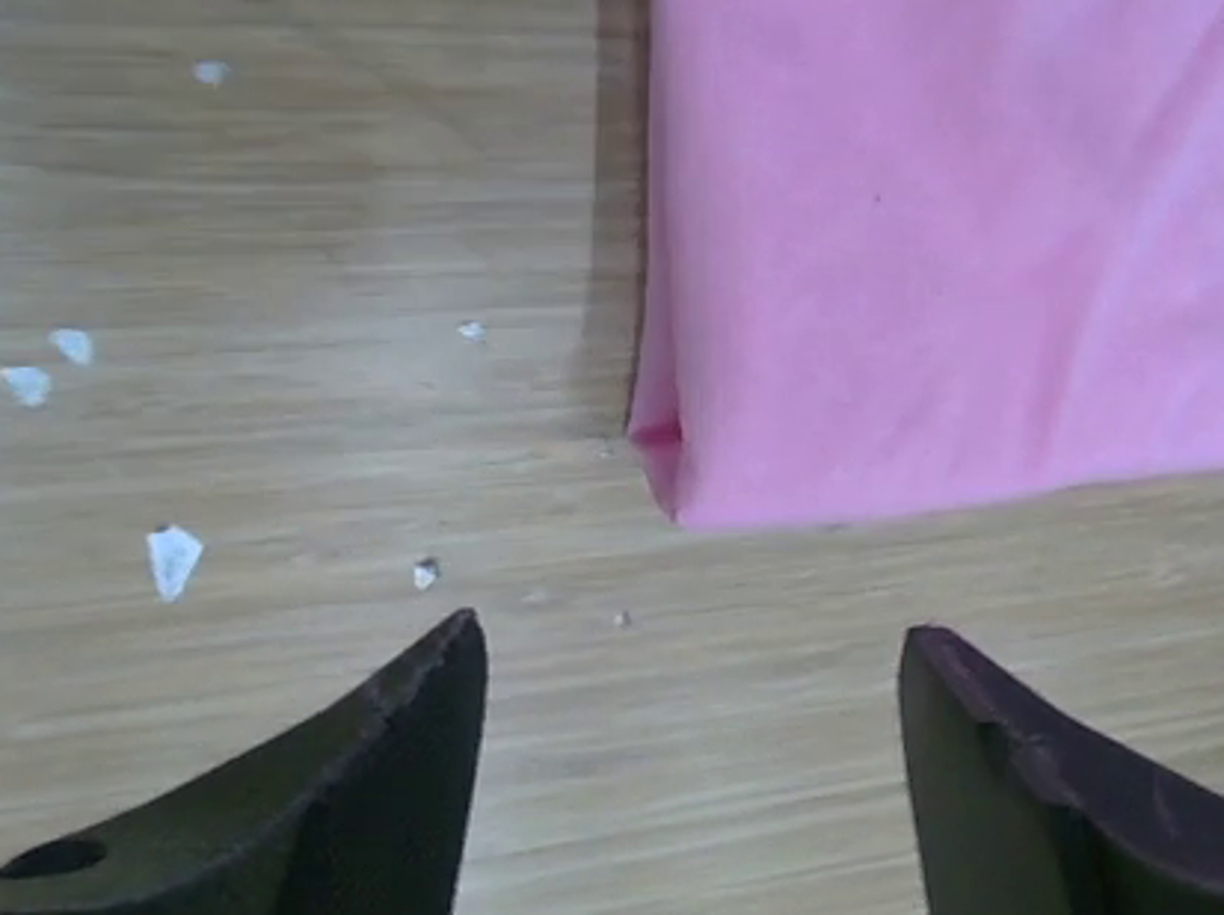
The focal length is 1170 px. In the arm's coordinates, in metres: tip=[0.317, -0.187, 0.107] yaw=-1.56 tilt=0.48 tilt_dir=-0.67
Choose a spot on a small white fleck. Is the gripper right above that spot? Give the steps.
Small white fleck: at (28, 383)
Where the gripper would land: (557, 372)
Offset right in the image ~ -0.089 m
Offset up in the image ~ 0.010 m
Image right, in the arm's axes = (cos(yaw), sin(yaw)) = (cos(-1.56), sin(-1.56)) = (0.011, -1.000)
Image up, in the arm's axes = (-sin(yaw), cos(yaw)) = (1.000, 0.011)
Move = offset right * image right + offset up * image up = -0.089 * (0.011, -1.000) + 0.010 * (1.000, 0.011) = (0.009, 0.089) m
Goal = tip + move = (0.317, -0.187) + (0.009, 0.089) = (0.326, -0.098) m
Distance to move = sqrt(0.009**2 + 0.089**2) = 0.089 m
Lined up (within 0.02 m)? 0.089 >= 0.02, so no
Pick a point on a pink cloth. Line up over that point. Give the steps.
Pink cloth: at (1121, 122)
Where the gripper would land: (557, 372)
Offset right in the image ~ 0.107 m
Offset up in the image ~ 0.044 m
Image right, in the arm's axes = (cos(yaw), sin(yaw)) = (cos(-1.56), sin(-1.56)) = (0.011, -1.000)
Image up, in the arm's axes = (-sin(yaw), cos(yaw)) = (1.000, 0.011)
Move = offset right * image right + offset up * image up = 0.107 * (0.011, -1.000) + 0.044 * (1.000, 0.011) = (0.045, -0.107) m
Goal = tip + move = (0.317, -0.187) + (0.045, -0.107) = (0.362, -0.294) m
Distance to move = sqrt(0.045**2 + (-0.107)**2) = 0.116 m
Lined up before the move (within 0.02 m)? 0.116 >= 0.02, so no
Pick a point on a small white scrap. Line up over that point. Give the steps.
Small white scrap: at (173, 546)
Where the gripper would land: (557, 372)
Offset right in the image ~ -0.074 m
Offset up in the image ~ -0.025 m
Image right, in the arm's axes = (cos(yaw), sin(yaw)) = (cos(-1.56), sin(-1.56)) = (0.011, -1.000)
Image up, in the arm's axes = (-sin(yaw), cos(yaw)) = (1.000, 0.011)
Move = offset right * image right + offset up * image up = -0.074 * (0.011, -1.000) + (-0.025) * (1.000, 0.011) = (-0.026, 0.074) m
Goal = tip + move = (0.317, -0.187) + (-0.026, 0.074) = (0.291, -0.113) m
Distance to move = sqrt((-0.026)**2 + 0.074**2) = 0.078 m
Lined up before the move (within 0.02 m)? 0.078 >= 0.02, so no
